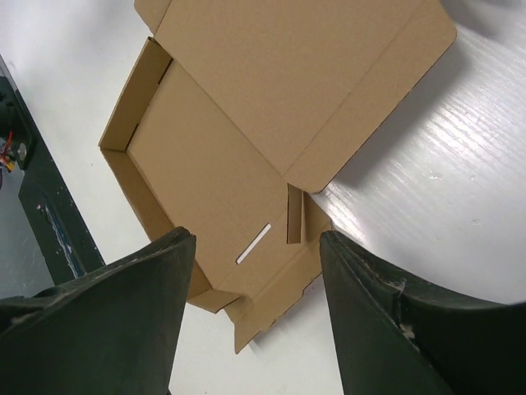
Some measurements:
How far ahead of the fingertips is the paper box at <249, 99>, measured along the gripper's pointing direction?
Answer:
About 11.6 centimetres.
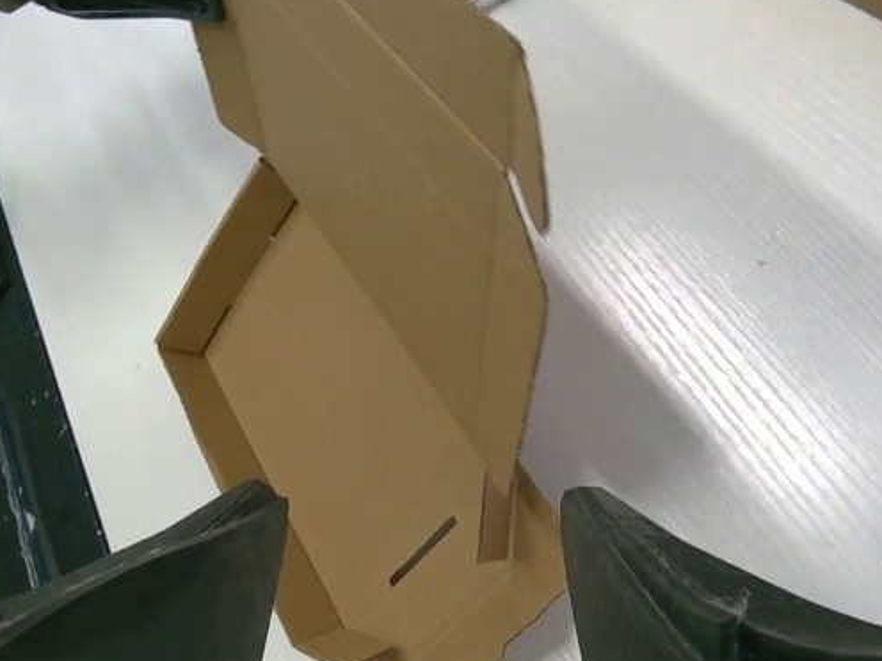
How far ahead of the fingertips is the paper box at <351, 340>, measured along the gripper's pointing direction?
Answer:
About 17.4 centimetres.
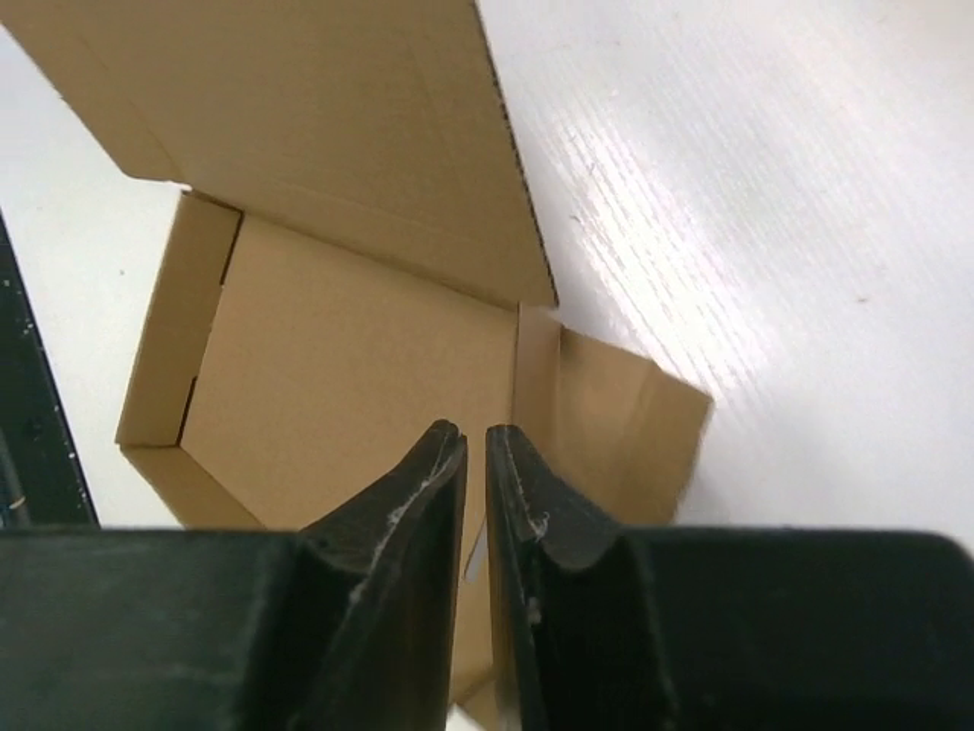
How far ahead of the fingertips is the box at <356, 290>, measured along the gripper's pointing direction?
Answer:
About 10.5 centimetres.
